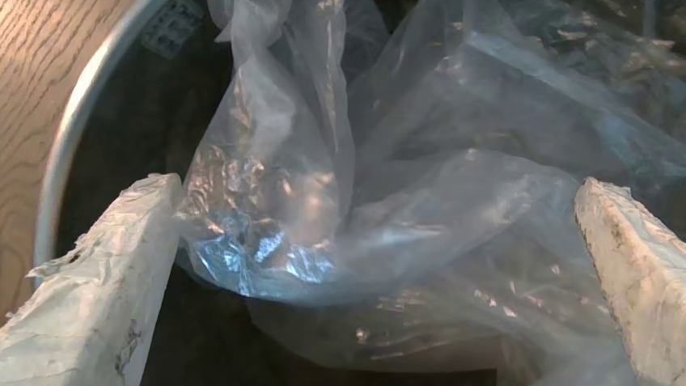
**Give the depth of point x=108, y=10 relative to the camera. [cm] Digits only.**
41.9

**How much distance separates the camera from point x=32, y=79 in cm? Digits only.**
42.5

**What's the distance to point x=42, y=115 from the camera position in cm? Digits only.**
42.8

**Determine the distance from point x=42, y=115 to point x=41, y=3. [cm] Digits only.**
8.8

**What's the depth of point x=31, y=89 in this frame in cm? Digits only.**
42.6

